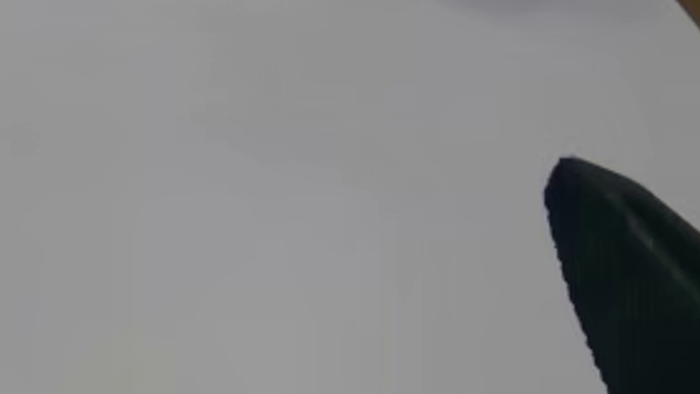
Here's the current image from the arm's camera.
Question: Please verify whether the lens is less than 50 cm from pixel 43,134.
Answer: yep

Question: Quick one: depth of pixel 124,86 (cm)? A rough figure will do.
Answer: 36 cm

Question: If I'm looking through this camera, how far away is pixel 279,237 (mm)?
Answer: 316 mm

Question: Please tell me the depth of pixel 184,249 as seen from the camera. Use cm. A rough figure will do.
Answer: 30 cm

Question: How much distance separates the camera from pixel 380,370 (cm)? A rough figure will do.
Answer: 28 cm

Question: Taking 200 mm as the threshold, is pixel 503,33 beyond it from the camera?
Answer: yep

